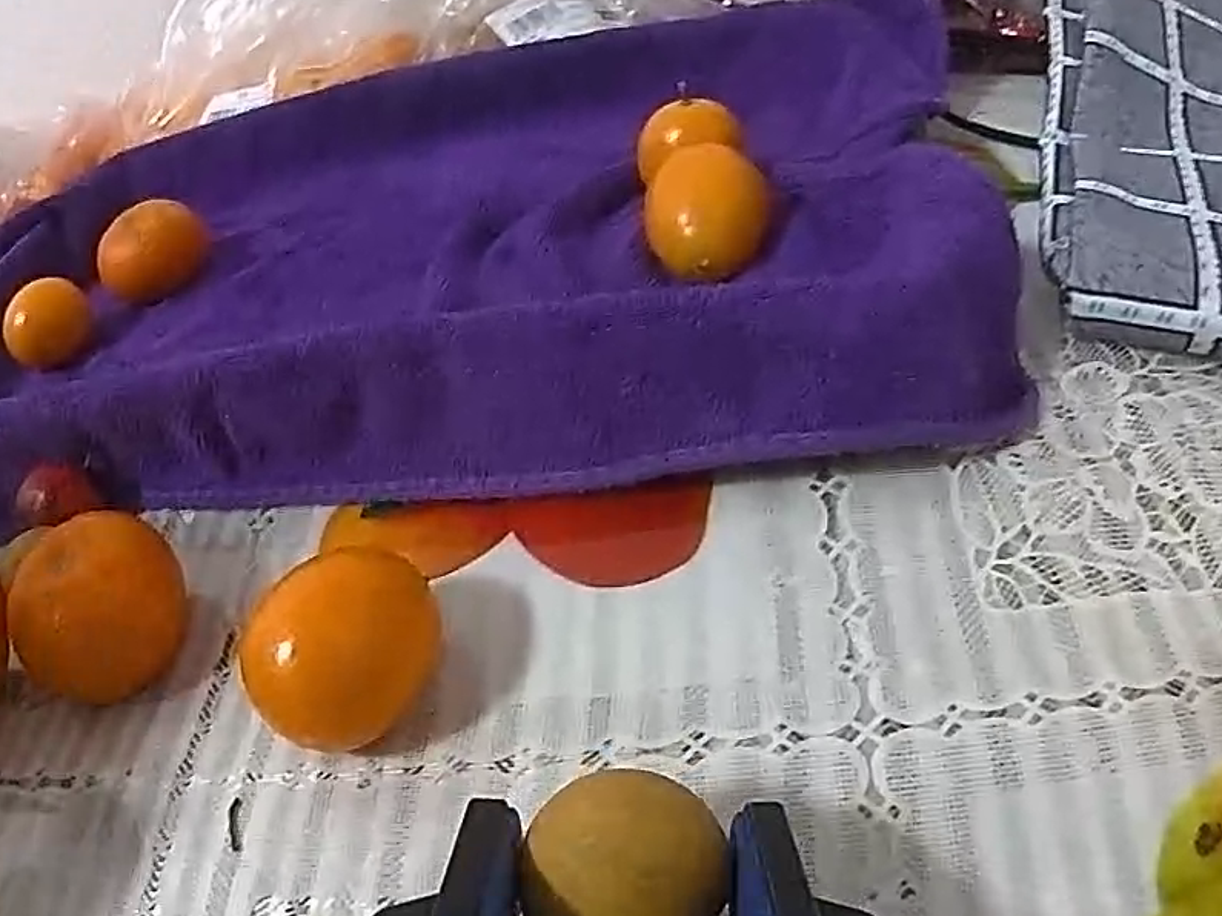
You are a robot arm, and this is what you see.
Judging by the image, how wide do you think the oval orange fruit at x=345, y=643 is (centimetres)?

3.6 cm.

Let me know the depth of the purple towel at x=371, y=378. I need it in centimetres.

18.3 cm.

Quick one: depth of the oval orange fruit at x=345, y=643 (centimetres)?

14.6 cm.

